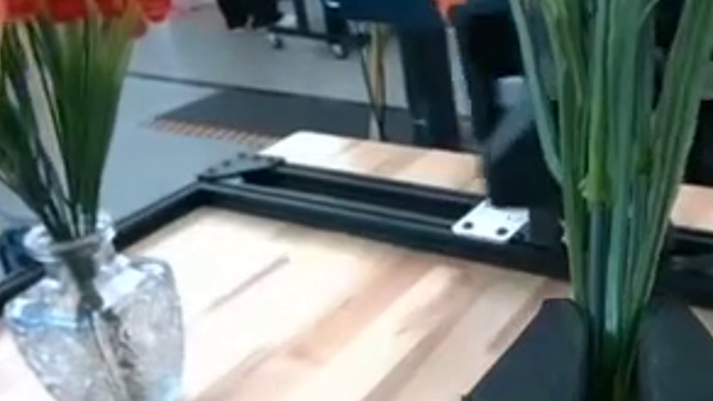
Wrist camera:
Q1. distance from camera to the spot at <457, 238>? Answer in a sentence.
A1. It's about 61.1cm away.

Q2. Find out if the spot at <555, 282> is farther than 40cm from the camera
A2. Yes.

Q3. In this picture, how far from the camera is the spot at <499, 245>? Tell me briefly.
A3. 59.1cm from the camera.

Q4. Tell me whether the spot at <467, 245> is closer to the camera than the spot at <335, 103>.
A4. Yes.

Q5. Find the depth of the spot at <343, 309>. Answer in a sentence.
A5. Its depth is about 58.4cm.

